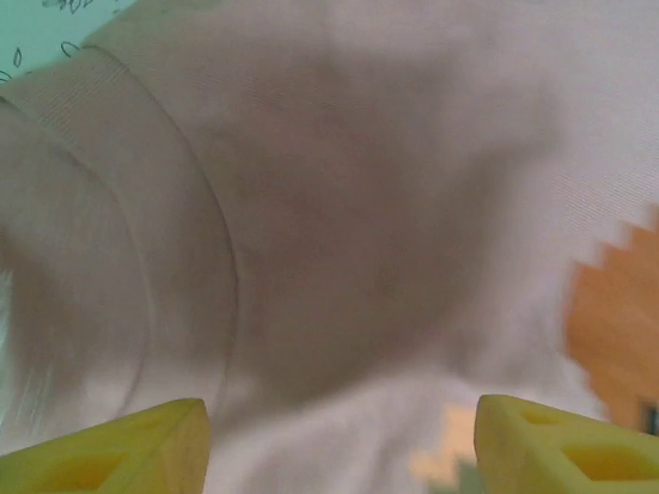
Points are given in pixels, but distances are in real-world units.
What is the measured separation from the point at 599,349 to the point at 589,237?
0.104 feet

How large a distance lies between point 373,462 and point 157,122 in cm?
11.1

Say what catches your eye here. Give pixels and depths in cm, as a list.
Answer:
- ribbed collar [78, 91]: 12.8 cm

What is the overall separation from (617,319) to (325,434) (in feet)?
0.289

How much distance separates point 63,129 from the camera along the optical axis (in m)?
0.127

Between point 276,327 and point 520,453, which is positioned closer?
point 520,453

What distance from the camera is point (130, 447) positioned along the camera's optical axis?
0.071 m

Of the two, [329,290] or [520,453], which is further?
[329,290]

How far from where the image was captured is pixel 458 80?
132 mm

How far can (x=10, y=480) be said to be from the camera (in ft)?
0.208

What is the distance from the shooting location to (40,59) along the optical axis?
0.129 metres

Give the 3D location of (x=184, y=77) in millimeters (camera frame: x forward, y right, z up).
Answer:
(130, -40, 47)

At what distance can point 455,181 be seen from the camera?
0.131 meters

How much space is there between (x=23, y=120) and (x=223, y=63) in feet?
0.182

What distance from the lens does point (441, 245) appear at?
0.427 ft

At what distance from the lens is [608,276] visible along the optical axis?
13.1 cm

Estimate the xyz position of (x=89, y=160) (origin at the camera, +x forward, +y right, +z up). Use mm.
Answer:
(127, -66, 24)
